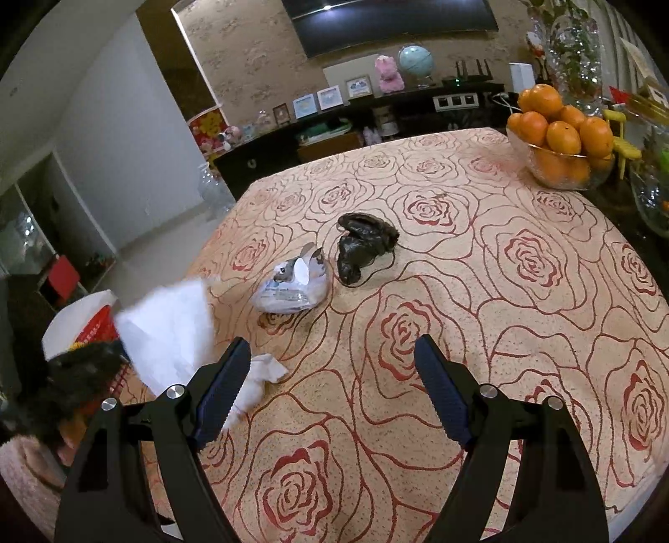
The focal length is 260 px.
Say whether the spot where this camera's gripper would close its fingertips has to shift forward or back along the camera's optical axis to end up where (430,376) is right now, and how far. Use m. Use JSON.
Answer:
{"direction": "back", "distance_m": 0.035}

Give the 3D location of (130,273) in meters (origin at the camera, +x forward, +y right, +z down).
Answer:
(1.962, -1.975, -0.018)

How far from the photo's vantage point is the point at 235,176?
141.8cm

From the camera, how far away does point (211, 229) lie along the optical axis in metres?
1.723

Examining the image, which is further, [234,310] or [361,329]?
[234,310]

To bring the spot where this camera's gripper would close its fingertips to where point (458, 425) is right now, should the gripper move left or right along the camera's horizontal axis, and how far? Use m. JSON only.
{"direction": "right", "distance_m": 0.039}

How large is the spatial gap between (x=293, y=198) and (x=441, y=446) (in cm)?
45.0

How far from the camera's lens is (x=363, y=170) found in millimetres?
462

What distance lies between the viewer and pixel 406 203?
0.330 meters

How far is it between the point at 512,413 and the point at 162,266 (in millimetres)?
2095

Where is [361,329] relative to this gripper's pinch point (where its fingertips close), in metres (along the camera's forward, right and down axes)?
(0.082, 0.023, 0.009)

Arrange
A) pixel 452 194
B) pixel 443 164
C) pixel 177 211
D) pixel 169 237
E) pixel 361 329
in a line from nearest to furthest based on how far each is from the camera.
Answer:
pixel 361 329 → pixel 452 194 → pixel 443 164 → pixel 169 237 → pixel 177 211

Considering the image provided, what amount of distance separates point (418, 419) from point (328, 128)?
145.8 centimetres

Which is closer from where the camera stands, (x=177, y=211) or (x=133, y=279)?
(x=133, y=279)

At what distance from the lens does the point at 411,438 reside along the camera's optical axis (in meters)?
0.133

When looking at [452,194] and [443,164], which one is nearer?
[452,194]

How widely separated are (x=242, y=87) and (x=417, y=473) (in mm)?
2039

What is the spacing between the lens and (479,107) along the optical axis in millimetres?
905

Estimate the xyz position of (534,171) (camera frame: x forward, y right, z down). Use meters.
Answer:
(0.255, 0.281, -0.144)

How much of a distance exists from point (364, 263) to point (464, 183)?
0.678ft

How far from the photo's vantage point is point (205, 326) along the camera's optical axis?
6.02 inches

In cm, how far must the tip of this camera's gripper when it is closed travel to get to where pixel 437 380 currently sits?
5.7

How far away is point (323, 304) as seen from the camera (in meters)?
0.248

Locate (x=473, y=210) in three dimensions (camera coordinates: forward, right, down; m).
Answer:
(0.271, 0.171, -0.078)

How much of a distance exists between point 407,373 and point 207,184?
6.563 feet

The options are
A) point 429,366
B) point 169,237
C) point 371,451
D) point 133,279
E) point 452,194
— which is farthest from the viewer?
point 169,237

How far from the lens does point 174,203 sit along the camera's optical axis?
7.104 feet
